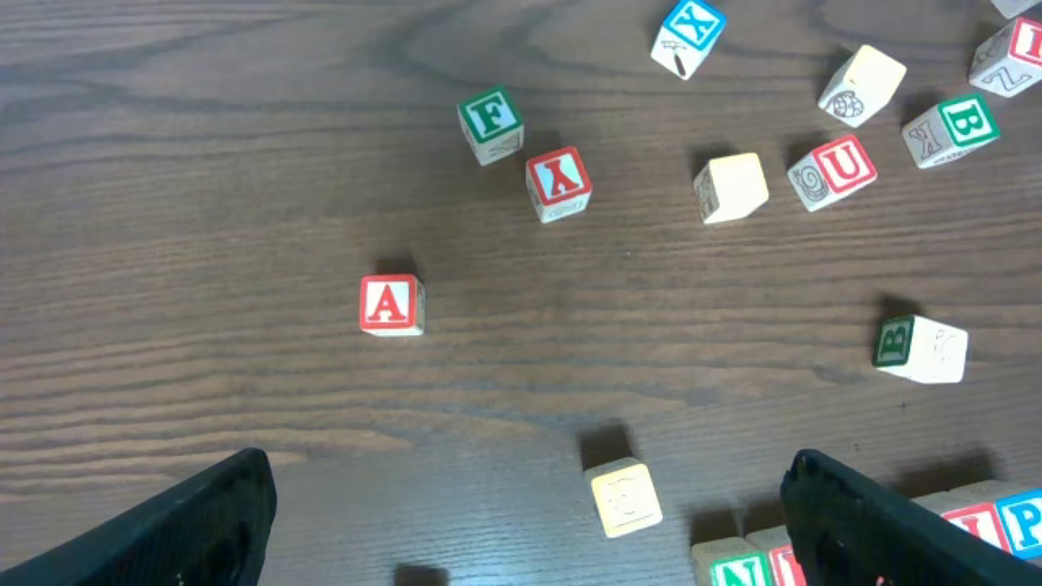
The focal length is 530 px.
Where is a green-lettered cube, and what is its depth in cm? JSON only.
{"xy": [490, 116], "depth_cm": 31.1}
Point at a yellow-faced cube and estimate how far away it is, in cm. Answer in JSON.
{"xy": [621, 479], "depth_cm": 27.2}
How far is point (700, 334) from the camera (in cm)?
31.8
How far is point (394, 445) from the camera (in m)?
0.304
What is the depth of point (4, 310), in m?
0.317
